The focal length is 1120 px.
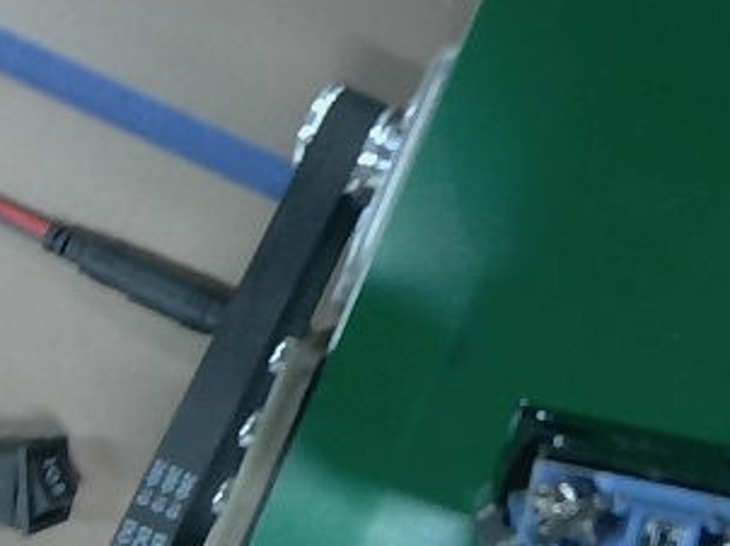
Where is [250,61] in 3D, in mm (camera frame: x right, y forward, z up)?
(-26, 267, 49)

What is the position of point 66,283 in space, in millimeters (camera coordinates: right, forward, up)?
(-71, 283, -3)

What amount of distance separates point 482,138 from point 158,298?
0.111 m

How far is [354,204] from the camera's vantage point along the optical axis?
22.0 centimetres

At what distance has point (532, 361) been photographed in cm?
18.6

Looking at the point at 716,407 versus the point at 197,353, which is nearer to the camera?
the point at 716,407

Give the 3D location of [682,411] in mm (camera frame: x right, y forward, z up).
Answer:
(52, 181, -23)

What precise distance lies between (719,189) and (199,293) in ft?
0.435

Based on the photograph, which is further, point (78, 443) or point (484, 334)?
point (78, 443)

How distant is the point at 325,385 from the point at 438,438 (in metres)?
0.022

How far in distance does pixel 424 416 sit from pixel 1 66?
0.494 feet

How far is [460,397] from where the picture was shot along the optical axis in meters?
0.189

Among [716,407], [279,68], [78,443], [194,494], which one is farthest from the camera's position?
[78,443]

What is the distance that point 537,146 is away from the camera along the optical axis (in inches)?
7.20

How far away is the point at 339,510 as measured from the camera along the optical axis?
0.196 m

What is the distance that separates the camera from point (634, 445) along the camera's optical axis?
13.9 cm

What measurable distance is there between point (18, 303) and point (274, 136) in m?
0.076

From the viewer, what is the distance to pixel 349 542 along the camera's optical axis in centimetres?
19.6

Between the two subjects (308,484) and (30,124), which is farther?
(30,124)

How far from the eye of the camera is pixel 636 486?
0.126 metres

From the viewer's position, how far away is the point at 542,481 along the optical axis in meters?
0.129

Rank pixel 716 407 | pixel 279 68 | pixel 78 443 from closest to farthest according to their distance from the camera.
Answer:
pixel 716 407 < pixel 279 68 < pixel 78 443

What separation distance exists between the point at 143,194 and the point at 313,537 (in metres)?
0.110
